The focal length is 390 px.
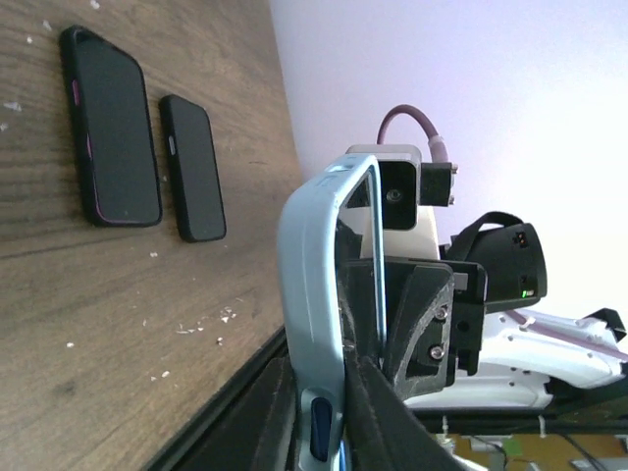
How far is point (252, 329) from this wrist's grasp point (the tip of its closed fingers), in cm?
41.9

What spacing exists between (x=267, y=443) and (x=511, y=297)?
251 millimetres

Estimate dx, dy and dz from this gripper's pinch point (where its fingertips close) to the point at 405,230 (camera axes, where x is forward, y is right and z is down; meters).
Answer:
(0.118, 0.048, -0.040)

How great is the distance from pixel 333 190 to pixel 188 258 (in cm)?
33.2

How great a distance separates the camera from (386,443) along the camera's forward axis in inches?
2.40

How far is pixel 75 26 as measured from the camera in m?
0.281

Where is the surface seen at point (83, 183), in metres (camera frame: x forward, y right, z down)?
(0.274, -0.169, -0.040)

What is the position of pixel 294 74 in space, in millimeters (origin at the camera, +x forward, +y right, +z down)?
(820, -49, -353)

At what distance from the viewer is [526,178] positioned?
0.736m

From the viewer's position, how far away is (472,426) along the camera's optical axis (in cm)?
76.9

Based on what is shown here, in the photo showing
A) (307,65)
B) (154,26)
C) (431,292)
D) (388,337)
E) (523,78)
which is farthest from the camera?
(307,65)

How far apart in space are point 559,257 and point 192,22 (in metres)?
0.744

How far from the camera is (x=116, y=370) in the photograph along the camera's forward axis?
0.929 ft

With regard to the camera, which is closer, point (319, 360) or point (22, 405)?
point (319, 360)

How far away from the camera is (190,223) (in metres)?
0.381

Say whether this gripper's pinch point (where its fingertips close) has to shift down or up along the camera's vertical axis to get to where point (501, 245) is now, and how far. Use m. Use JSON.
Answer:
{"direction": "up", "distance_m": 0.030}

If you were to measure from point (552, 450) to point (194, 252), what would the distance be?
88.6 centimetres

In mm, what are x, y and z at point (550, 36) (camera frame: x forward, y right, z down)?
(693, 425, -369)

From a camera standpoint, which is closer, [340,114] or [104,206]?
[104,206]

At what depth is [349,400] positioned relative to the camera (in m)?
0.082

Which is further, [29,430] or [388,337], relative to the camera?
[29,430]

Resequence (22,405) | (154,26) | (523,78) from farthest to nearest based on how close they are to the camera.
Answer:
(523,78) → (154,26) → (22,405)

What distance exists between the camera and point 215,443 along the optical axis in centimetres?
5.7

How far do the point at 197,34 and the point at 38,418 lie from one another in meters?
0.435

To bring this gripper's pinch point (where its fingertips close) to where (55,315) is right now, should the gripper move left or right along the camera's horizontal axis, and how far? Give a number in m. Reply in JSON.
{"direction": "left", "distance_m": 0.169}

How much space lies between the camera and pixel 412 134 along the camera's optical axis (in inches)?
30.19

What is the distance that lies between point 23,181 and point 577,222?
2.740 ft
